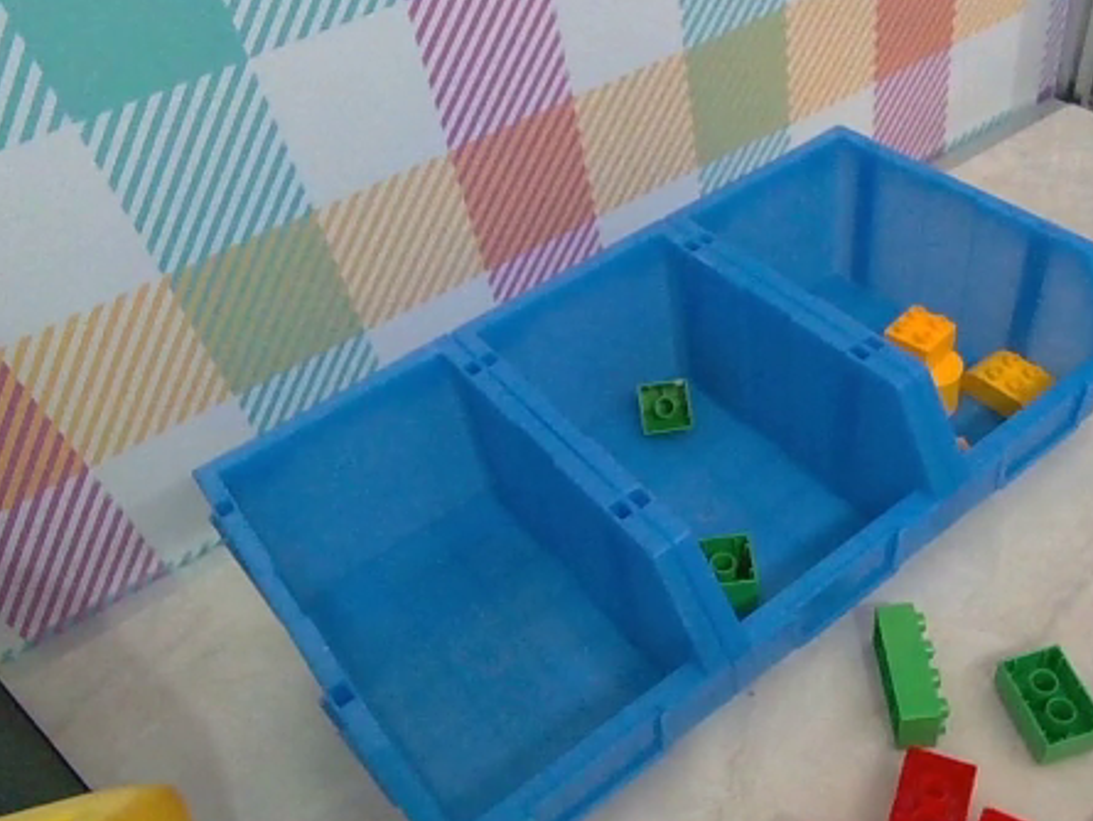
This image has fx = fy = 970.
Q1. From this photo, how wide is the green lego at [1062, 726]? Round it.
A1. 4 centimetres

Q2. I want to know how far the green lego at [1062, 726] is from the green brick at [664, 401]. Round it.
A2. 30 centimetres

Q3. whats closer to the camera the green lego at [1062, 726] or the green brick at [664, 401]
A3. the green lego

